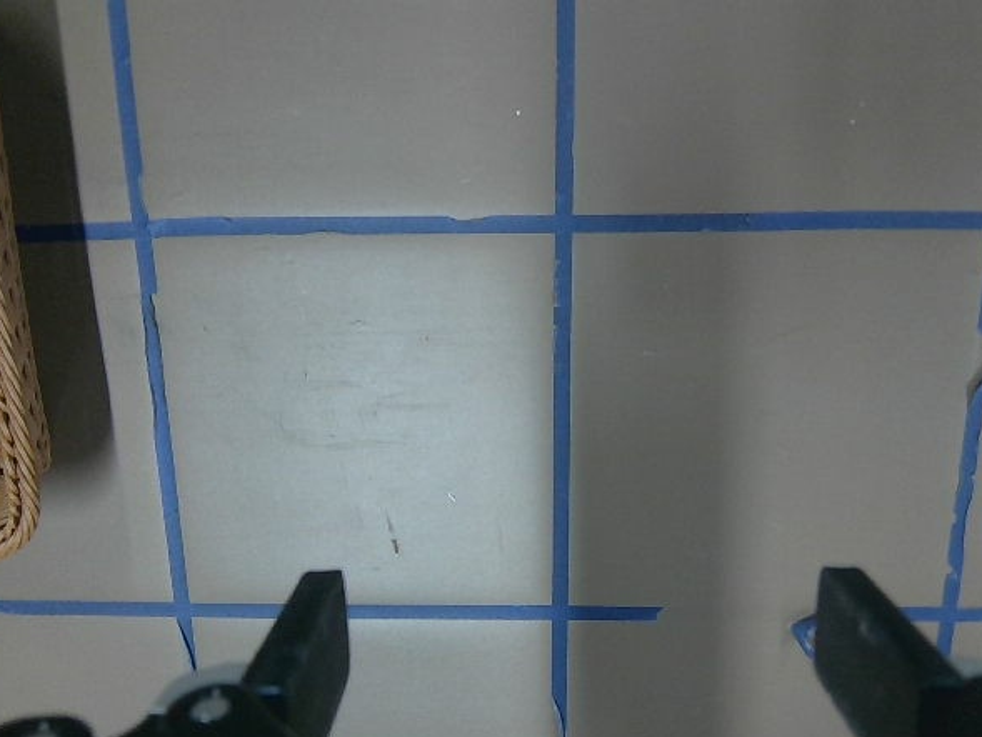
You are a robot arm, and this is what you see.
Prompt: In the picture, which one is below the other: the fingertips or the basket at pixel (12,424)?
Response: the fingertips

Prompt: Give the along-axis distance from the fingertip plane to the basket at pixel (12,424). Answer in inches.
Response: 9.3

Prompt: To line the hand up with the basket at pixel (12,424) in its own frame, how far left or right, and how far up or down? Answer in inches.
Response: 11.1 to the left / 1.0 down

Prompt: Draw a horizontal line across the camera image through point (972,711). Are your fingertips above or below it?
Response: above

